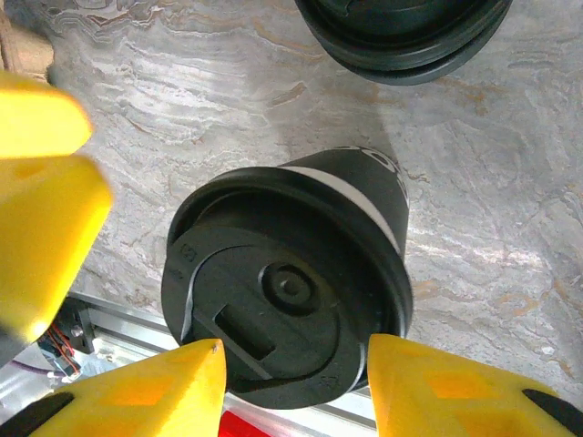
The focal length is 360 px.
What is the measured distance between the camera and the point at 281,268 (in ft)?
0.34

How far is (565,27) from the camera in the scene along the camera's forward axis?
15.1cm

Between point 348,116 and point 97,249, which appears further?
point 97,249

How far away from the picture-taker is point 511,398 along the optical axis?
60 mm

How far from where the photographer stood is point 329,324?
99 millimetres

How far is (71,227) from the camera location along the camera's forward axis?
3.18 inches

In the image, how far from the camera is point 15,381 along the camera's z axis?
0.57 m

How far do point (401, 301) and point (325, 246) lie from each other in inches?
1.07

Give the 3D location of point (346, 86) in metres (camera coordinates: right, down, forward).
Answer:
(0.030, -0.075, 0.200)

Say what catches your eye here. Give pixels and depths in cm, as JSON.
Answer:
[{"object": "takeout coffee", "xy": [287, 282], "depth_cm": 10.4}]

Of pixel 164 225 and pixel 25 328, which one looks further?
pixel 164 225

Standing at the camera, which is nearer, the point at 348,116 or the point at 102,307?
the point at 348,116

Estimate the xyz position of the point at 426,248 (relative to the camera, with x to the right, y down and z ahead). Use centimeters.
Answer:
(7.9, 1.7, 20.8)

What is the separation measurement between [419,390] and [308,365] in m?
0.05

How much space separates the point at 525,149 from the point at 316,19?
11.8cm

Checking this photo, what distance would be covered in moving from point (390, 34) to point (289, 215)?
8.0cm

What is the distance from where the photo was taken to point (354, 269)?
0.10m

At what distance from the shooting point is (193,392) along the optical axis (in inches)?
2.67
